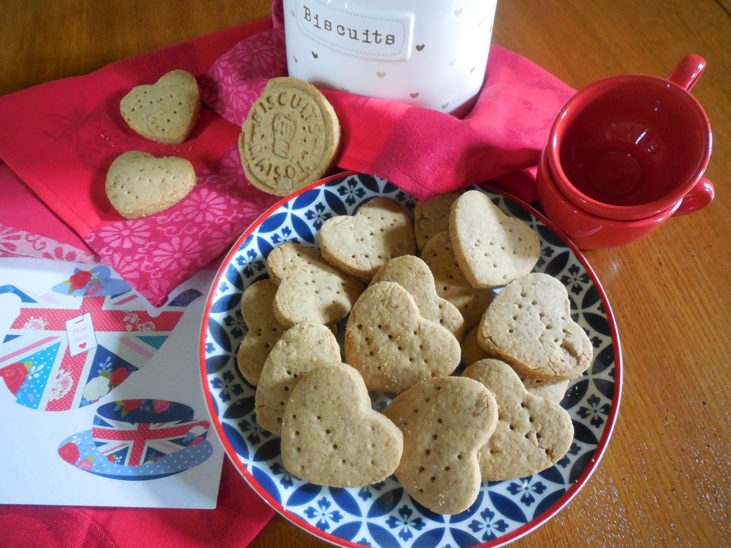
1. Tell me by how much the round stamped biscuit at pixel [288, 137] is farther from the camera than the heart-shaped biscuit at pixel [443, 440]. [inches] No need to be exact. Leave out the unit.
3
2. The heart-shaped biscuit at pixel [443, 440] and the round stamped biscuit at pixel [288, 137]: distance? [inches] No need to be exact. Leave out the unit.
7
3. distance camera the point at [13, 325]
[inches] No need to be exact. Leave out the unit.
13
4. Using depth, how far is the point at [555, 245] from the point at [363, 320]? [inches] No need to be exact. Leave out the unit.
4
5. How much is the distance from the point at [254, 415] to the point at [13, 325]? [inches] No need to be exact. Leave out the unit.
6
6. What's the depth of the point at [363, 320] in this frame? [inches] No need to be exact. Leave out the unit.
11
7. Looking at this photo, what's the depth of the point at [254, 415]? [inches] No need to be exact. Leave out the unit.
11
